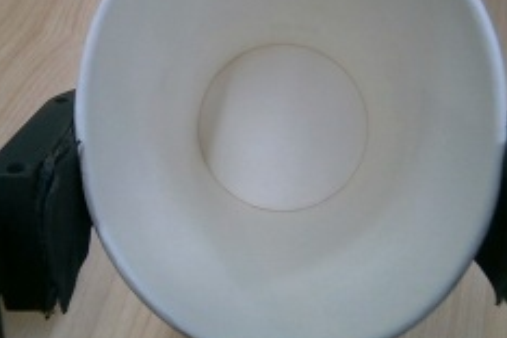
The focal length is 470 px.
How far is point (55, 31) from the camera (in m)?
0.238
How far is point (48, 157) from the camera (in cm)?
7.3
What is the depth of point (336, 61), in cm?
11.1
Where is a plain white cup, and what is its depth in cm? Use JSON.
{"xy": [291, 102], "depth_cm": 11.6}
